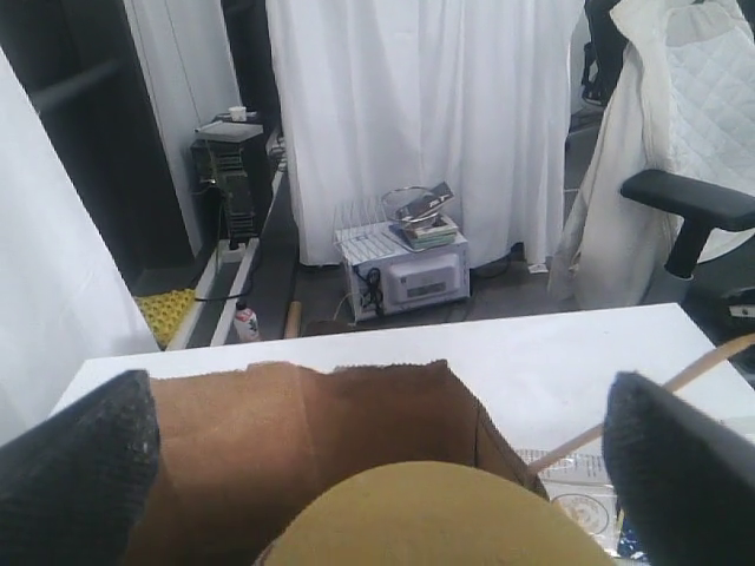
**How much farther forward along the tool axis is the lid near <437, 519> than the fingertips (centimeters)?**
Around 1 cm forward.

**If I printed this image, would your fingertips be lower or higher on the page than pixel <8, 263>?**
In the image, the fingertips appear lower than pixel <8, 263>.

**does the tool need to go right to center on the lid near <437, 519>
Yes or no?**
Yes.

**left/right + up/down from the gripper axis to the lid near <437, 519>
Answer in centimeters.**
The gripper should go 1 cm right and 4 cm down.

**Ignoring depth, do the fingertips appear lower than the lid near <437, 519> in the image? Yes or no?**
No.

